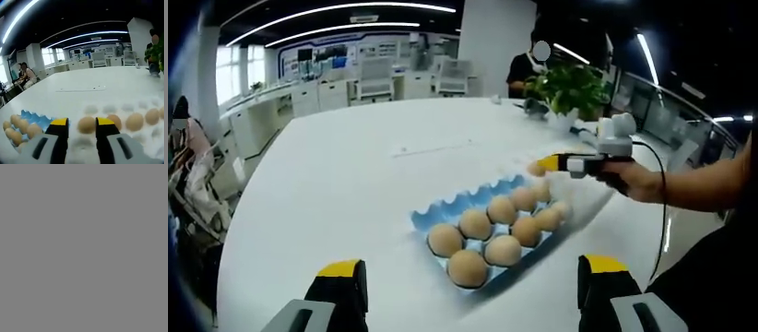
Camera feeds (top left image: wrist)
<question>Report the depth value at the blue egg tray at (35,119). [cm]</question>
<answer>Around 17.4 cm.</answer>
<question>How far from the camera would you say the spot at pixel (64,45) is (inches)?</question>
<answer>Depth: 211.9 in.</answer>
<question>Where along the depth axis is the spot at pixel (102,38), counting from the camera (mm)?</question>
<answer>I'd say 5148 mm.</answer>
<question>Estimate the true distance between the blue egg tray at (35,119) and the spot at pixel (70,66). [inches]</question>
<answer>Estimated: 102.0 in.</answer>
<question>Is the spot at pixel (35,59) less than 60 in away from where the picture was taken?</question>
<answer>no</answer>
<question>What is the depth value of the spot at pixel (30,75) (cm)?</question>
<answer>The spot at pixel (30,75) sits about 185.4 cm away.</answer>
